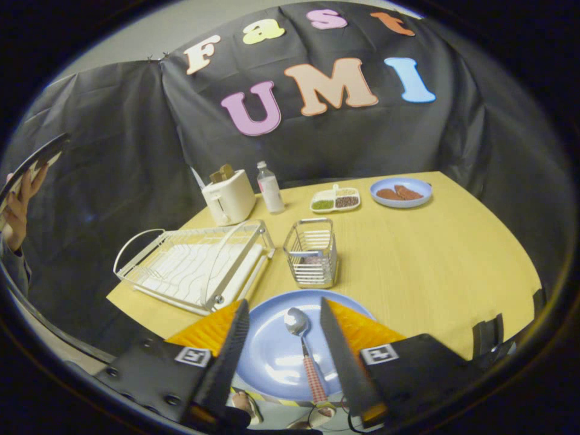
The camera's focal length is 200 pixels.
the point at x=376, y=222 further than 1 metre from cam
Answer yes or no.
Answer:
no
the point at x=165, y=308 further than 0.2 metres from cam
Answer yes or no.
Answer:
yes
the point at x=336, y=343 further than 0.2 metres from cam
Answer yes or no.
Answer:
no
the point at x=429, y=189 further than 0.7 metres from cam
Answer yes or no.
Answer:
no
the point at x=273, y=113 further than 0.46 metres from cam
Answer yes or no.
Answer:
yes
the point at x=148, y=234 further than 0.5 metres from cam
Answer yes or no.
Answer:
yes
